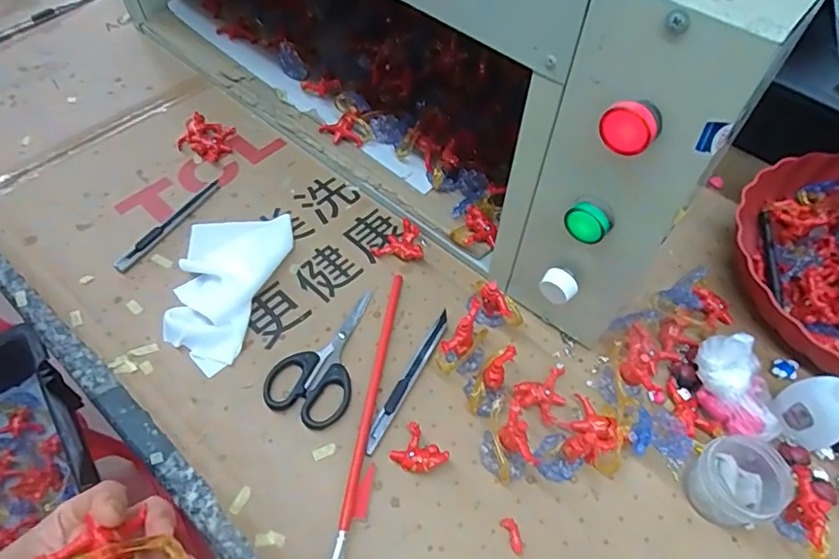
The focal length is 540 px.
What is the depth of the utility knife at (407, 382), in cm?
42.5
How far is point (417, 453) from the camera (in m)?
0.382
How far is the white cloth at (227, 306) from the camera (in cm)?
46.5
